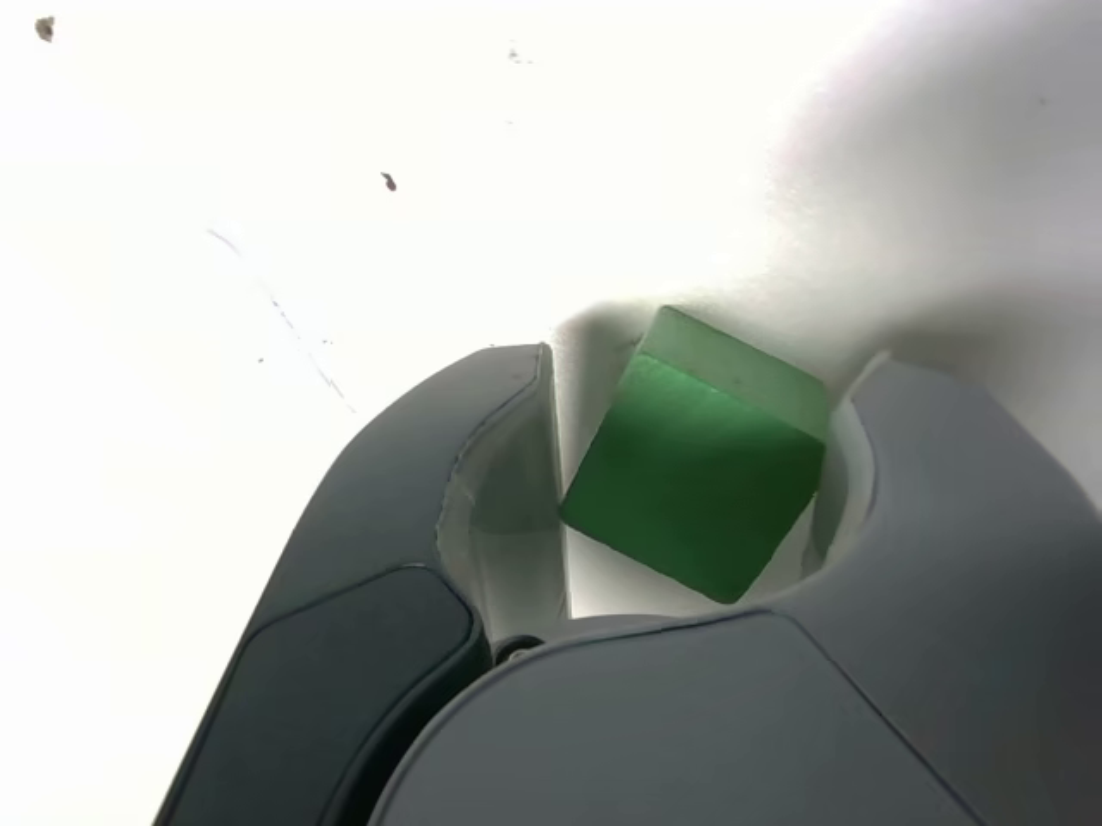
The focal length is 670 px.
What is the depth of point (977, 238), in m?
0.13
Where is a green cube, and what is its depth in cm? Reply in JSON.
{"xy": [696, 456], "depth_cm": 11.8}
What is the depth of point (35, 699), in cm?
28.6
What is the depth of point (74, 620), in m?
0.26
